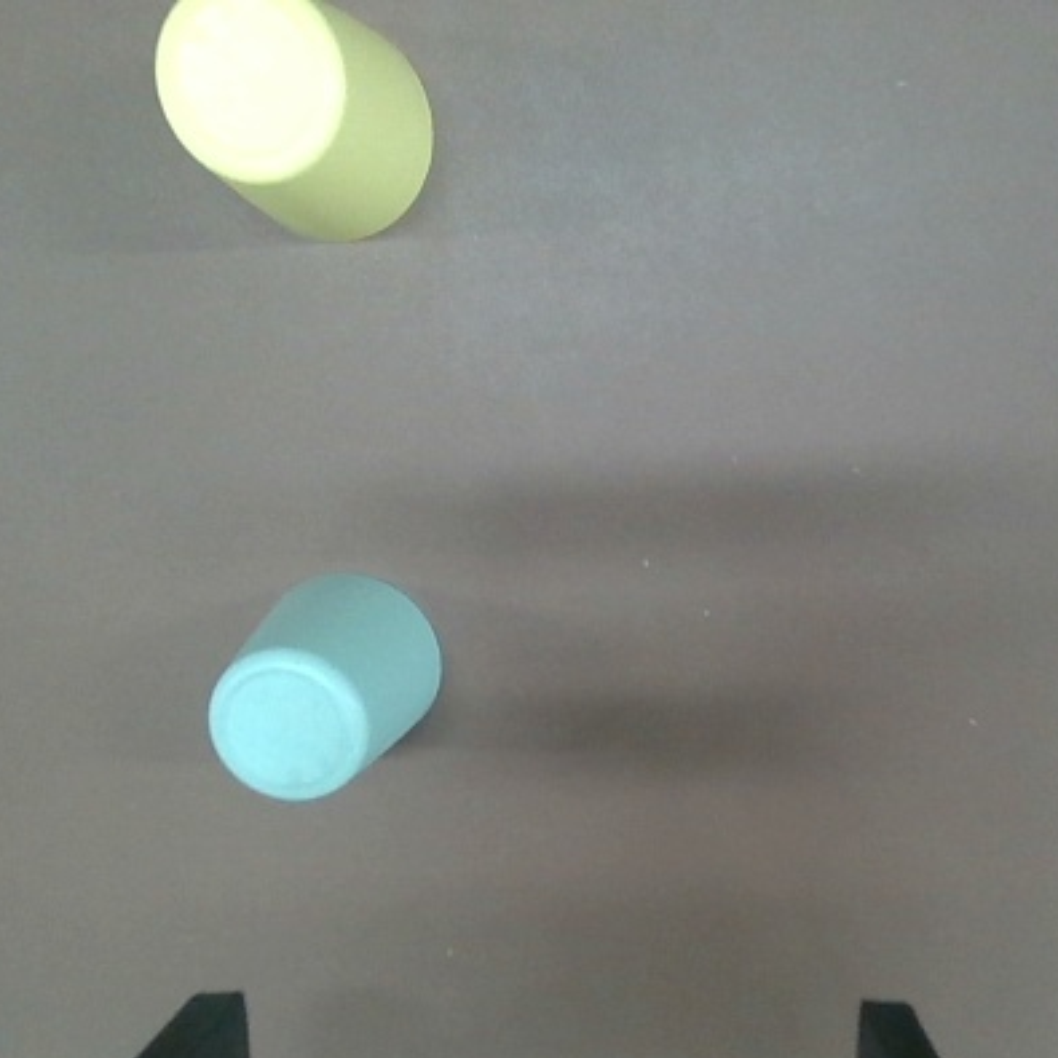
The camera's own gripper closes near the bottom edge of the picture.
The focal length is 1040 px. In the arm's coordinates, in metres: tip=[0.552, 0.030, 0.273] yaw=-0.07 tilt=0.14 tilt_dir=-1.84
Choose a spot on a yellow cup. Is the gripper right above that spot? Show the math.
Yellow cup: at (287, 95)
Going straight down, the gripper lands at: (615, 623)
Offset right in the image ~ -0.090 m
Offset up in the image ~ 0.181 m
Image right, in the arm's axes = (cos(yaw), sin(yaw)) = (cos(-0.07), sin(-0.07)) = (0.998, -0.070)
Image up, in the arm's axes = (-sin(yaw), cos(yaw)) = (0.070, 0.998)
Move = offset right * image right + offset up * image up = -0.090 * (0.998, -0.070) + 0.181 * (0.070, 0.998) = (-0.077, 0.187) m
Target = tip + move = (0.552, 0.030) + (-0.077, 0.187) = (0.475, 0.217) m
Length of the move = sqrt((-0.077)**2 + 0.187**2) = 0.202 m
Lined up (within 0.02 m)? 0.202 >= 0.02, so no
